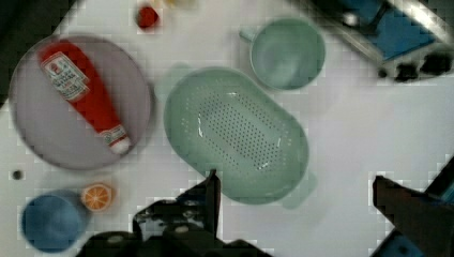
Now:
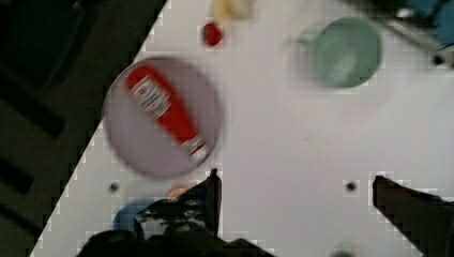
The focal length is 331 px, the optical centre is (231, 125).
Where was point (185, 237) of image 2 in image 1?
on the gripper
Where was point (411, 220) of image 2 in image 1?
on the gripper
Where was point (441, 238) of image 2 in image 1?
on the gripper
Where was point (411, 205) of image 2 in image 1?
on the gripper
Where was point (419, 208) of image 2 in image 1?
on the gripper
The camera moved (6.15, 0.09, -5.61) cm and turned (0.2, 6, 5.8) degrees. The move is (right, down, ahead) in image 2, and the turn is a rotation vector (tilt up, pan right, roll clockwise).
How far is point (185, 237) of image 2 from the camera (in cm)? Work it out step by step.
Same point in image 1: it moves with the camera, so can't triangulate
Estimated depth ≈ 9.9 cm
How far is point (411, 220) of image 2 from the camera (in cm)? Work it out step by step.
Same point in image 1: it moves with the camera, so can't triangulate
Estimated depth ≈ 13.9 cm
